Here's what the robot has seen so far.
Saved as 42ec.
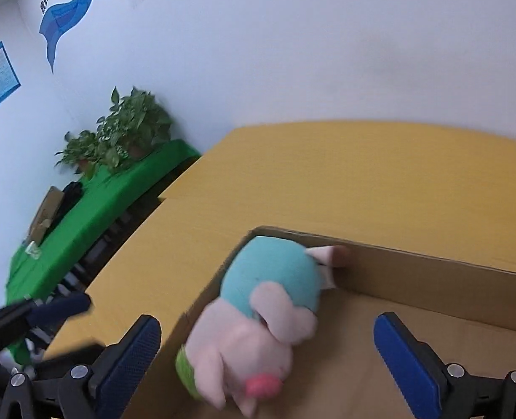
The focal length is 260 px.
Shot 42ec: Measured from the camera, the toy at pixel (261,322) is 20.0 centimetres away.
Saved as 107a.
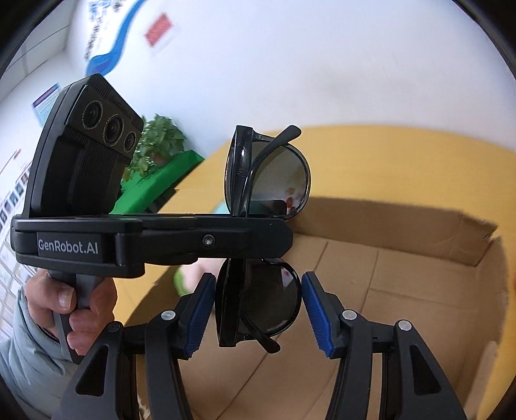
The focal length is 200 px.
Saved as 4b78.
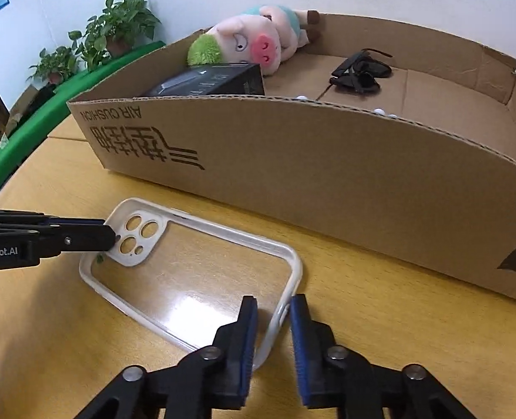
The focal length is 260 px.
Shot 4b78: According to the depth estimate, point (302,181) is 11.7 centimetres from the camera.
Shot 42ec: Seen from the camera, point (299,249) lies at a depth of 24.0 centimetres.
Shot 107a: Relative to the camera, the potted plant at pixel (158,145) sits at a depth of 94.8 centimetres.
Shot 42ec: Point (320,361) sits 22.4 centimetres from the camera.
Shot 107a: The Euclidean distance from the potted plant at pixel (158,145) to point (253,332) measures 112.7 centimetres.
